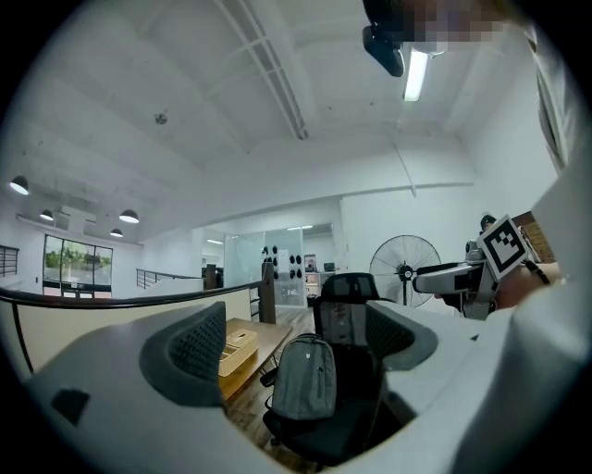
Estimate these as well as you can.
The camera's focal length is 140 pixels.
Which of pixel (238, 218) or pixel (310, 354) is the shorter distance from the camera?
Pixel (310, 354).
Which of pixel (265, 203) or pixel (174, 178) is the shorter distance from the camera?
Pixel (265, 203).
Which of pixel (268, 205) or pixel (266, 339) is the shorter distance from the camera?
Pixel (266, 339).
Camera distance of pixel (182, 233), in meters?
3.32 metres.
